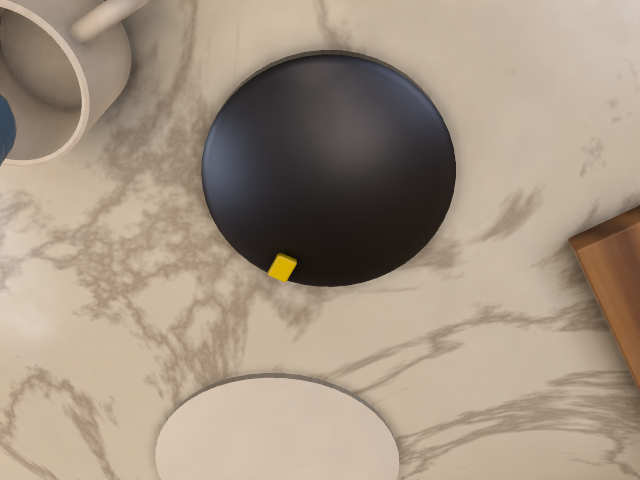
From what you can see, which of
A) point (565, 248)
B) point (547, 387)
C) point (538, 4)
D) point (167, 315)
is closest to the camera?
point (538, 4)

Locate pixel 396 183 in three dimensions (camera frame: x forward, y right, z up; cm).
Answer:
(41.8, 5.4, 4.0)

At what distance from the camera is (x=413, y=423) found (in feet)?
1.848

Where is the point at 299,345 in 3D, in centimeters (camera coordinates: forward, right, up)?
(51.5, -1.8, -9.1)

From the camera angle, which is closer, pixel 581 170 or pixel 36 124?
pixel 36 124

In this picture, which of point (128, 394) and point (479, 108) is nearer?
point (479, 108)

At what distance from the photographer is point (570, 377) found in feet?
1.744

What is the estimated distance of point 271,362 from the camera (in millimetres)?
525

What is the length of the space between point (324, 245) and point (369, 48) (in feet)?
0.472

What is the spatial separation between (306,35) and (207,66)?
6.9 centimetres

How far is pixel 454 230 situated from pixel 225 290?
7.44 inches

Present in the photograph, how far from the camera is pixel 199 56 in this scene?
1.277ft

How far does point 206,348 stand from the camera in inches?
20.38

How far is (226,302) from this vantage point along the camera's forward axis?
0.492 m

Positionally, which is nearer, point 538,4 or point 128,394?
point 538,4

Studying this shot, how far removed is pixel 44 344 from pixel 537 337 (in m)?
0.425

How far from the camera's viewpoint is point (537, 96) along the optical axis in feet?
1.316

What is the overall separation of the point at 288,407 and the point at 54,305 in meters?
0.220

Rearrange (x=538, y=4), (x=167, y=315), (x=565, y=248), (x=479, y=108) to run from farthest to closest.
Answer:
(x=167, y=315) > (x=565, y=248) > (x=479, y=108) > (x=538, y=4)

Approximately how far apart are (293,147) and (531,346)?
276 mm

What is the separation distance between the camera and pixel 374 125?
39.6 centimetres

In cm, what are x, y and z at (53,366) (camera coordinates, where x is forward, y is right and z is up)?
(53.0, -23.7, -11.3)

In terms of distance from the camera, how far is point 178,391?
0.544 m
